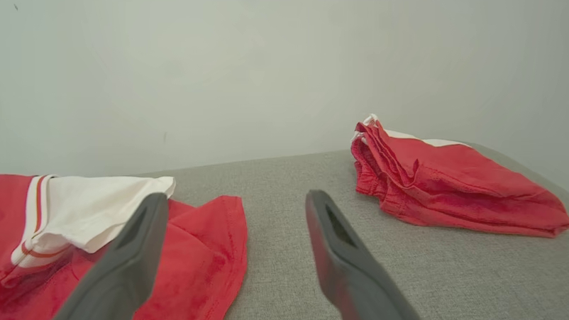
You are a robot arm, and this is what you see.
Does pixel <15, 92> lie beyond 130 cm of the camera?
Answer:
No
Tell me the distance between the camera and pixel <400, 257>.
Answer:
29.1 cm
Compute the depth of pixel <436, 240> in camera coordinates.
Answer:
31.0 cm
In this image, is pixel <318, 215> over 7 cm away from the camera?
Answer:
Yes
the depth at pixel <293, 274>?
Answer:
27.5 cm
How far does the camera sit from pixel <518, 69>?
Answer:
64.6 cm
Pixel <137, 155> is how far from the camera?
Answer:
62.2 cm
